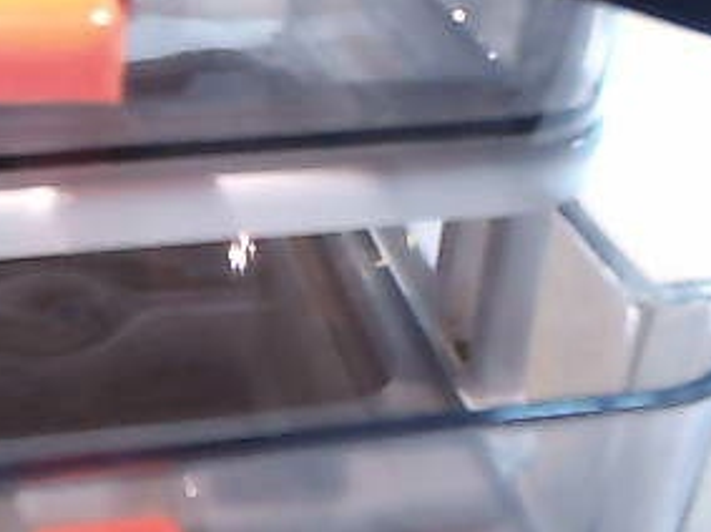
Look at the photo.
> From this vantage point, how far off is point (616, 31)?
Approx. 12.3 centimeters.
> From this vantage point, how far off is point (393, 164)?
Approx. 12.0 centimeters.
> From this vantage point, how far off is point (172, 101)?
Approx. 11.4 centimeters.
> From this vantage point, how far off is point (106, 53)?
Approx. 10.1 centimeters.
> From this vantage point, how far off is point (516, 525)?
Approx. 14.8 centimeters.
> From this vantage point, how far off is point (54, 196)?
Approx. 11.1 centimeters.
